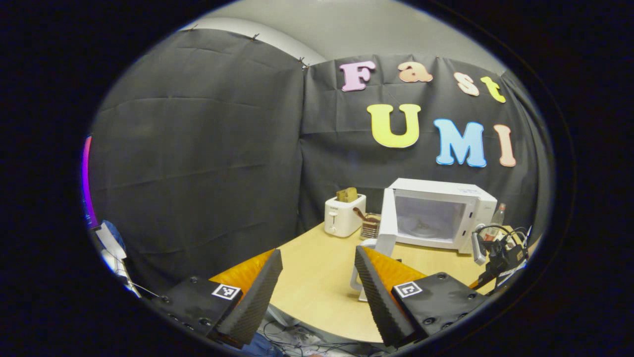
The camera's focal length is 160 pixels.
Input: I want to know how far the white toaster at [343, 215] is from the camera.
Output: 64.6 centimetres
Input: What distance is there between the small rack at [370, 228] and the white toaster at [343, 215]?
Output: 13.7 centimetres
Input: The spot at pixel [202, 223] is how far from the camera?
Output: 58.5 centimetres
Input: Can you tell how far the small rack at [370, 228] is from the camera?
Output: 62.8 centimetres
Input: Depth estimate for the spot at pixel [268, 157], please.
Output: 89.2 centimetres
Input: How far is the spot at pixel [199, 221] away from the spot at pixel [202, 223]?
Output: 2.0 centimetres
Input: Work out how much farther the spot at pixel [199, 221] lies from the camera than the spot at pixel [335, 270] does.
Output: 13.0 centimetres
